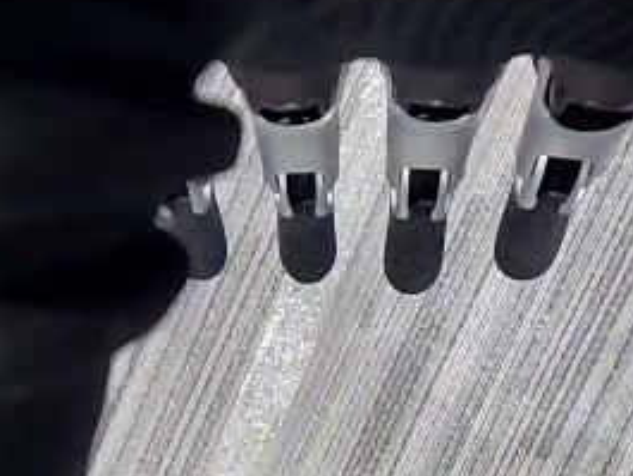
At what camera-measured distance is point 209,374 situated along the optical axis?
2.157 ft

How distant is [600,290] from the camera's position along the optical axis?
22.22 inches

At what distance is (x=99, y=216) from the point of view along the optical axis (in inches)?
2.31

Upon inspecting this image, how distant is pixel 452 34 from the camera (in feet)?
0.282

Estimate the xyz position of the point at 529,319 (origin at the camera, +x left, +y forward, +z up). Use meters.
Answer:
(-0.167, 0.575, -0.065)

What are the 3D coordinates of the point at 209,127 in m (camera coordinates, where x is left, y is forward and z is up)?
(0.009, 0.066, 0.009)

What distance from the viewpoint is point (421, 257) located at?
0.661 feet

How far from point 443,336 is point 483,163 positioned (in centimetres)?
14.5

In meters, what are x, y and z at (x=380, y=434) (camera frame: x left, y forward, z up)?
(-0.055, 0.589, -0.163)

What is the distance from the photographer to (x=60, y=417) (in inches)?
2.42

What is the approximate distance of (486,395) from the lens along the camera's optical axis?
56.9 centimetres

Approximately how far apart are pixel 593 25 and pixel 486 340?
51.4cm

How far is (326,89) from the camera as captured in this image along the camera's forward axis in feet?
0.461

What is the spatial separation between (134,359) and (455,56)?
0.643 m

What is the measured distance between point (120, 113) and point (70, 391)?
0.024m

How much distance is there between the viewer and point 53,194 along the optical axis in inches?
2.15
